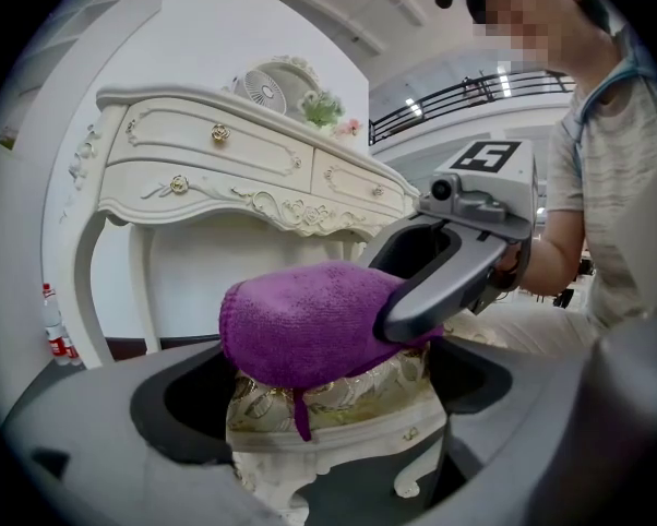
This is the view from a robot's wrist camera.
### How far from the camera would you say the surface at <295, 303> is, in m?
Roughly 0.081 metres from the viewpoint.

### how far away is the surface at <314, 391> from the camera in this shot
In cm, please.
Estimated at 7.5 centimetres.

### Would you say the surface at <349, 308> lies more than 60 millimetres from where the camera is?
Yes.

